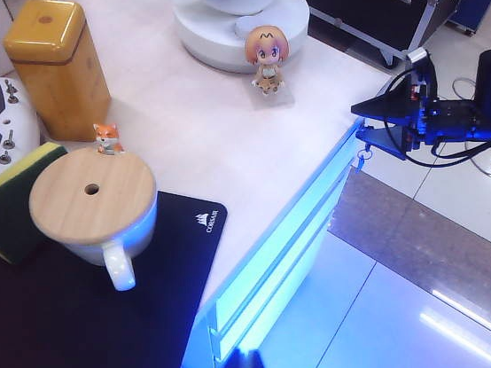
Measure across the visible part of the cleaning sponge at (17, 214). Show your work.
Physical span ≈ 10.7 cm
Endpoints: (6, 260), (34, 150)
Apparent span = sqrt((34 - 6)^2 + (260 - 150)^2) = 114 px
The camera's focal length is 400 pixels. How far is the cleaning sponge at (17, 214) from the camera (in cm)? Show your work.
Distance from the camera = focal length * physical span / apparent span = 400 * 10.7 / 114 = 37.5 cm
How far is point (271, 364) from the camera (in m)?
1.06
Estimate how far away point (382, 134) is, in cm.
60.0
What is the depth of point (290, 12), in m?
0.61
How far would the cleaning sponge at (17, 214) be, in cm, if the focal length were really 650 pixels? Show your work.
Distance from the camera = focal length * physical span / apparent span = 650 * 10.7 / 114 = 61.0 cm
